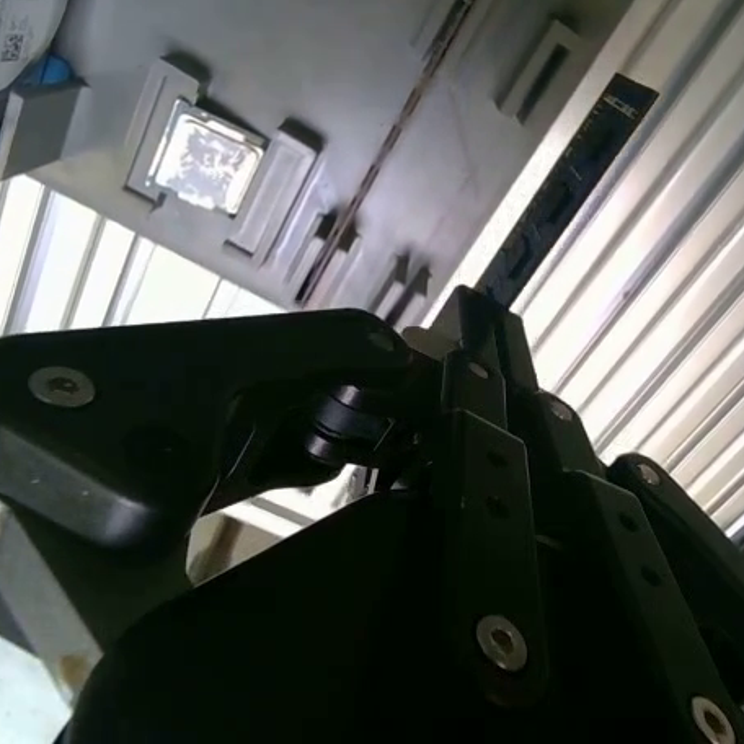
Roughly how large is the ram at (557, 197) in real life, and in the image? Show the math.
Real size ≈ 5.7 cm
Edges: (490, 293), (638, 83)
Size in pixels = sqrt((638 - 490)^2 + (293 - 83)^2) = 257 px
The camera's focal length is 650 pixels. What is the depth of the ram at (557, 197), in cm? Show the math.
Distance from the camera = focal length * real size / size in pixels = 650 * 5.7 / 257 = 14.4 cm
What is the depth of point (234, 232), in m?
0.262
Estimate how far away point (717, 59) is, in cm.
24.5
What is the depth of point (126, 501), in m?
0.065
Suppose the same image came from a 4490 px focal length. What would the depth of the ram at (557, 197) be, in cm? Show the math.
Distance from the camera = focal length * real size / size in pixels = 4490 * 5.7 / 257 = 99.6 cm
